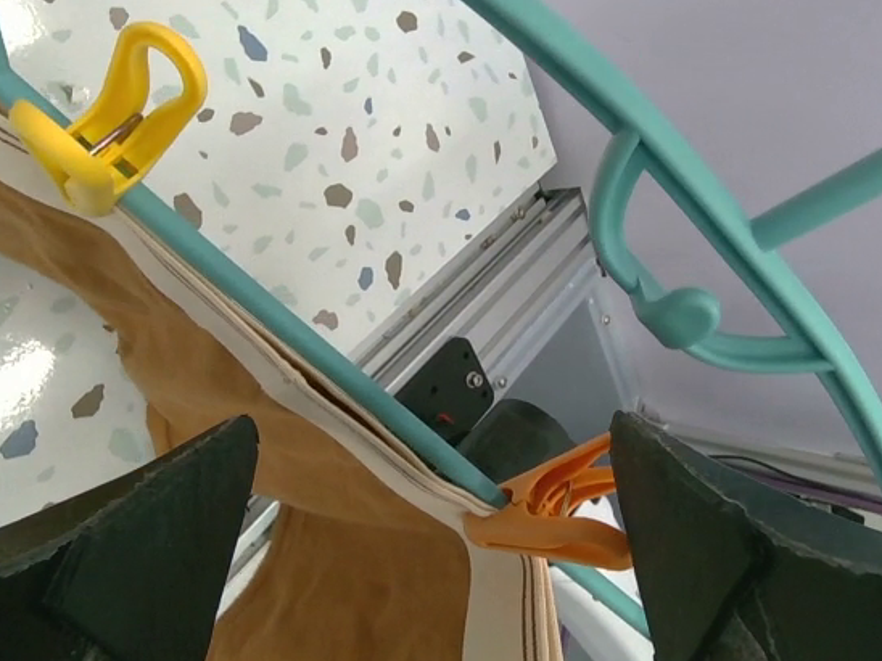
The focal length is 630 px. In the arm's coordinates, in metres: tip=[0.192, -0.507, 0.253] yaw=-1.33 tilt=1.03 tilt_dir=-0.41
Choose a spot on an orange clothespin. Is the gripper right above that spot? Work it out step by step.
Orange clothespin: at (535, 525)
Spot straight below the gripper: (116, 340)
Offset right in the image: about 0.026 m
Offset up in the image: about -0.029 m
Image right, in the arm's axes = (cos(yaw), sin(yaw)) = (cos(-1.33), sin(-1.33)) = (0.238, -0.971)
Image up, in the arm's axes = (-sin(yaw), cos(yaw)) = (0.971, 0.238)
Move = offset right * image right + offset up * image up = 0.026 * (0.238, -0.971) + (-0.029) * (0.971, 0.238) = (-0.022, -0.032) m
New position = tip + move = (0.192, -0.507) + (-0.022, -0.032) = (0.170, -0.539) m
Length of the move = sqrt((-0.022)^2 + (-0.032)^2) = 0.039 m
Lined up (within 0.02 m)? 0.039 >= 0.02, so no
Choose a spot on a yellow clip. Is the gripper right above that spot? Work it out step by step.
Yellow clip: at (92, 163)
Spot straight below the gripper: (116, 340)
Offset right in the image: about -0.061 m
Offset up in the image: about 0.057 m
Image right, in the arm's axes = (cos(yaw), sin(yaw)) = (cos(-1.33), sin(-1.33)) = (0.238, -0.971)
Image up, in the arm's axes = (-sin(yaw), cos(yaw)) = (0.971, 0.238)
Move = offset right * image right + offset up * image up = -0.061 * (0.238, -0.971) + 0.057 * (0.971, 0.238) = (0.041, 0.073) m
New position = tip + move = (0.192, -0.507) + (0.041, 0.073) = (0.233, -0.434) m
Length of the move = sqrt(0.041^2 + 0.073^2) = 0.084 m
Lined up (within 0.02 m)? 0.084 >= 0.02, so no
